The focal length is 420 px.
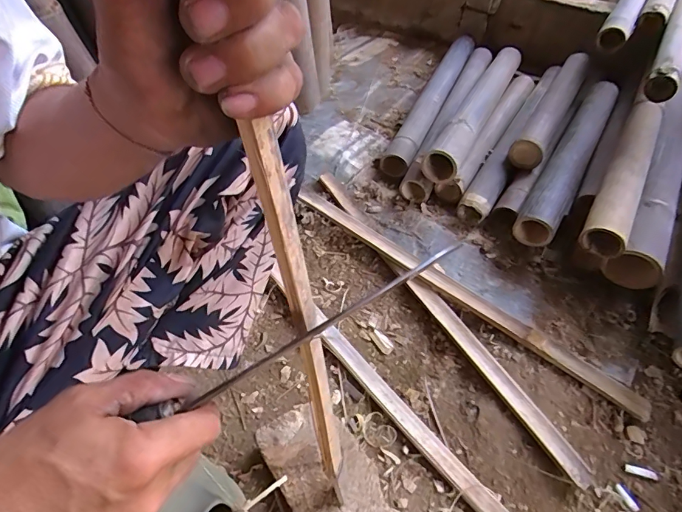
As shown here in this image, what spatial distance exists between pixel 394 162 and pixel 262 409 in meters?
0.533

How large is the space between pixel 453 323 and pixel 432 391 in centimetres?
11.1

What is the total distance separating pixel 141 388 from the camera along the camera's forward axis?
232 mm

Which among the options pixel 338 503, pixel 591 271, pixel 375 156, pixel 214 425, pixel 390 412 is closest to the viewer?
pixel 214 425

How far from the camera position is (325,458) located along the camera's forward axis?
391mm

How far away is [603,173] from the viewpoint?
700mm

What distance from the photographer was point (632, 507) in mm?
513

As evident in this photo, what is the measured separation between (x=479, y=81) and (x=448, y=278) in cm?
57.4

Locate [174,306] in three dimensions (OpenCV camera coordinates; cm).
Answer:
(-17.5, 5.3, 44.1)

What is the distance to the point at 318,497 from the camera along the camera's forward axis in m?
0.470

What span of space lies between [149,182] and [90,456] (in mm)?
279

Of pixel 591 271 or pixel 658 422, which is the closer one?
pixel 658 422

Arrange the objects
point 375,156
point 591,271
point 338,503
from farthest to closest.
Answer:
point 375,156 → point 591,271 → point 338,503

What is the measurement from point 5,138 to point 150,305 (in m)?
0.176

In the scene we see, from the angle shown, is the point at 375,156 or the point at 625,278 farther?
the point at 375,156

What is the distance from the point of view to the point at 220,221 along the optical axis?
405 millimetres

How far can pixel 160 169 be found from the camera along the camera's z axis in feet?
1.326

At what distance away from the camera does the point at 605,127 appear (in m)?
0.846

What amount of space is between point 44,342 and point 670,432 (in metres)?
0.751

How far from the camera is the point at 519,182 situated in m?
0.796

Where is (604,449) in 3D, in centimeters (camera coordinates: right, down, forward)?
(35.1, 25.7, 55.7)

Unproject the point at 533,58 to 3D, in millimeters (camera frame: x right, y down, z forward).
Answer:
(512, -523, 1111)
